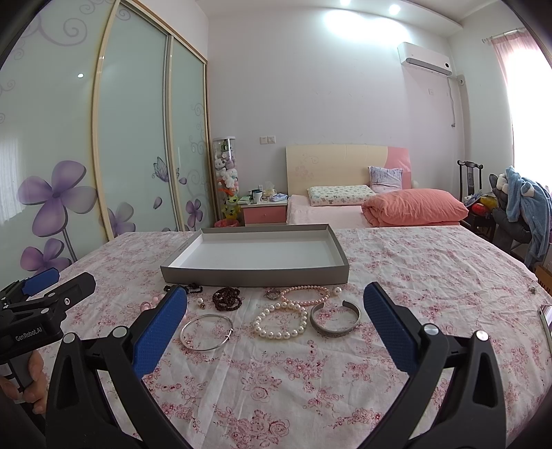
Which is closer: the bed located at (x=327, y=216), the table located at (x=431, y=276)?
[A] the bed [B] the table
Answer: B
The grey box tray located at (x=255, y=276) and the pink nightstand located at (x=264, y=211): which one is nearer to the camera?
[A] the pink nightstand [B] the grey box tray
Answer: B
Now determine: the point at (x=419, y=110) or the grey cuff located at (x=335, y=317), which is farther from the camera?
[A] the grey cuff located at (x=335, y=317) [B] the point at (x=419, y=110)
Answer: B
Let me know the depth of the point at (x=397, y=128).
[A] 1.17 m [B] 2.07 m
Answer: B
